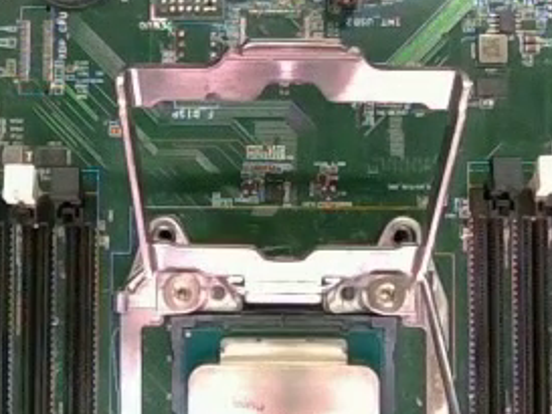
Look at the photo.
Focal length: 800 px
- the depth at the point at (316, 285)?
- 7.2 in
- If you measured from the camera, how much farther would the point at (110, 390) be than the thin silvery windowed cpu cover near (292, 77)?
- 2.1 in
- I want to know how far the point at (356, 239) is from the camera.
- 7.5 in
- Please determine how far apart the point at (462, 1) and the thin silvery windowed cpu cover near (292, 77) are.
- 2.9 in
